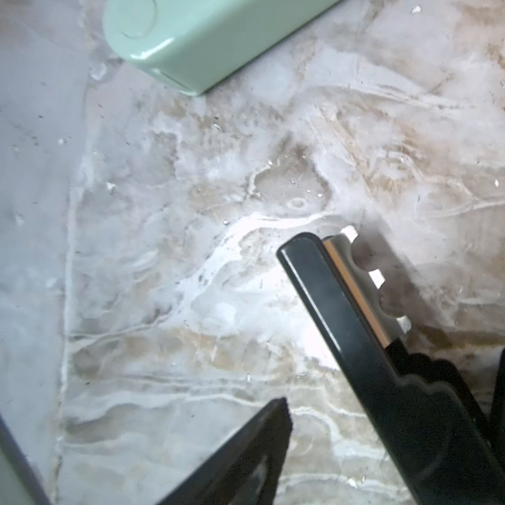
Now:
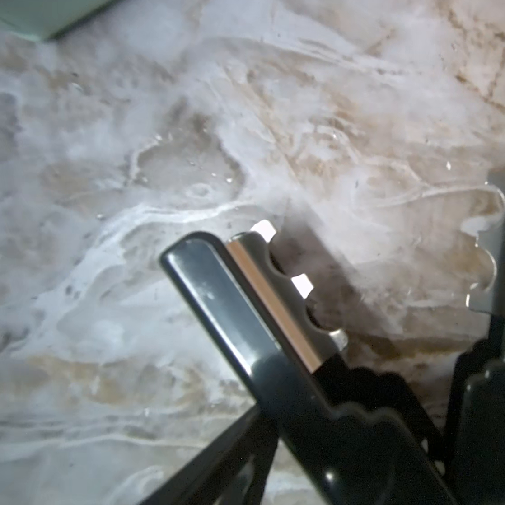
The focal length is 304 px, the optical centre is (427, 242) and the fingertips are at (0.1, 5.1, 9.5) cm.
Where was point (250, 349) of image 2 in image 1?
[338, 325]
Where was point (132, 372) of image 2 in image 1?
[240, 345]
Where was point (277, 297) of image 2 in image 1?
[357, 287]
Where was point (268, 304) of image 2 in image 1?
[352, 291]
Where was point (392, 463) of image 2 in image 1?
[448, 429]
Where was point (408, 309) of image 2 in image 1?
[460, 305]
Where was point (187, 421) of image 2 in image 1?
[278, 388]
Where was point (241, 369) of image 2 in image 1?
[330, 340]
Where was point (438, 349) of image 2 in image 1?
[485, 342]
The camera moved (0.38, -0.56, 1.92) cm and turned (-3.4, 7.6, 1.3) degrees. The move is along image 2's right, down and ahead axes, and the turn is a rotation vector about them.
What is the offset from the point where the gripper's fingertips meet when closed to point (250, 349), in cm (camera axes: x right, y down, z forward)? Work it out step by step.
In image 1: (338, 325)
Lens distortion: small
Without the rotation = (338, 325) rotated by (3.4, -7.6, -1.3) degrees = (296, 312)
Shift in x = 296 - 250 = 46 px
Pixels from centre = 296 - 427 = -131 px
Depth = (focal length * move right - pixels from centre * move ahead) / shift = (304 * 0.38 - (-131) * 1.92) / 46 = (115.52 - (-251.52)) / 46 = 367.04 / 46 = 8.0 cm
Right of the camera: about -4.7 cm
Down from the camera: about 2.6 cm
Offset = (right, down, depth) - fingertips = (-4.7, 2.6, 8.0) - (0.1, 5.1, 9.5) = (-4.8, -2.5, -1.5) cm
Between the fingers? no
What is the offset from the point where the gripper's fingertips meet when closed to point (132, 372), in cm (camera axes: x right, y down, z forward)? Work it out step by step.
In image 1: (240, 345)
Lens distortion: small
Without the rotation = (240, 345) rotated by (3.4, -7.6, -1.3) degrees = (186, 339)
Shift in x = 186 - 132 = 54 px
Pixels from centre = 186 - 427 = -241 px
Depth = (focal length * move right - pixels from centre * move ahead) / shift = (304 * 0.38 - (-241) * 1.92) / 54 = (115.52 - (-462.72)) / 54 = 578.24 / 54 = 10.7 cm
Right of the camera: about -10.4 cm
Down from the camera: about 4.3 cm
Offset = (right, down, depth) - fingertips = (-10.4, 4.3, 10.7) - (0.1, 5.1, 9.5) = (-10.5, -0.8, 1.2) cm
Between the fingers? no
